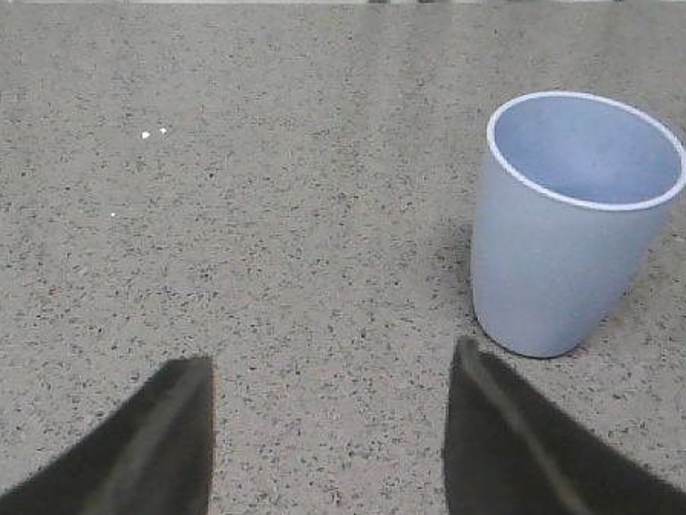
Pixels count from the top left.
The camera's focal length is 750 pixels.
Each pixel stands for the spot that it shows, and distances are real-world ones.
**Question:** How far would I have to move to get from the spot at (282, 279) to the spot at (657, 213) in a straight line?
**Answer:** 7.2 inches

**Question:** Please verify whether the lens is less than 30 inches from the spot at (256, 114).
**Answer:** Yes

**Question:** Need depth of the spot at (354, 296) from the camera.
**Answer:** 14.9 inches

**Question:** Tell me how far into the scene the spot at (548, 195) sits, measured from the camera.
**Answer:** 10.9 inches

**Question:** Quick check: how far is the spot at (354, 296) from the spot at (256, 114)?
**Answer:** 6.7 inches

